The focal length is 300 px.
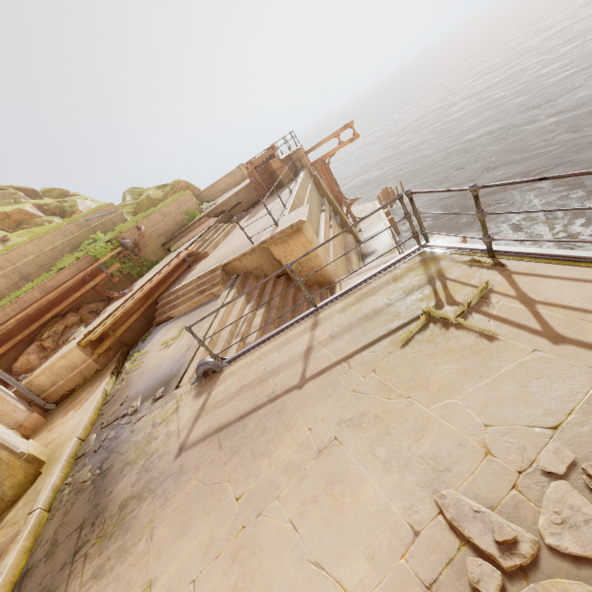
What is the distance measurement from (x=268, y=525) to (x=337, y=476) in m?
0.76

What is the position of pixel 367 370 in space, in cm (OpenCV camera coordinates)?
(85, 88, 351)

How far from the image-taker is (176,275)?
11555mm

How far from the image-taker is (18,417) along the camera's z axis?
24.8 ft

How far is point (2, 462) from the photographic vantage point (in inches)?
205

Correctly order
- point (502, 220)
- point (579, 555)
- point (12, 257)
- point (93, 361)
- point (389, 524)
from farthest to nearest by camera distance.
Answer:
point (502, 220) → point (12, 257) → point (93, 361) → point (389, 524) → point (579, 555)

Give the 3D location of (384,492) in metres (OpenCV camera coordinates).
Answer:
(0.72, 1.59, 2.40)

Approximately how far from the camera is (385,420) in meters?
2.89

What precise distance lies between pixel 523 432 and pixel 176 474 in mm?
3885

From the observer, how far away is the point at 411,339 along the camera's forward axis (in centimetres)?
353

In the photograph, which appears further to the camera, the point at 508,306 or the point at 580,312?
the point at 508,306

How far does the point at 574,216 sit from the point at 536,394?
17088 mm

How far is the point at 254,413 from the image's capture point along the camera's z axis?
13.1ft

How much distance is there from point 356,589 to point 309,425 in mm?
1451

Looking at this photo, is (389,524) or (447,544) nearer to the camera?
(447,544)

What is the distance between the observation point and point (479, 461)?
7.29ft

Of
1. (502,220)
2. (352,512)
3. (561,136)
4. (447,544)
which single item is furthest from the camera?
(561,136)

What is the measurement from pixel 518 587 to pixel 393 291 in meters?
3.28

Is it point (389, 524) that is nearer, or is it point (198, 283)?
point (389, 524)

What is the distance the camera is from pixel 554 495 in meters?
1.85

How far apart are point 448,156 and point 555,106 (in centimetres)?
890

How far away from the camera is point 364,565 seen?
82.7 inches

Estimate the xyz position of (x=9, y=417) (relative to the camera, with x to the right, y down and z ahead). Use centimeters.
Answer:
(-718, 305, 743)
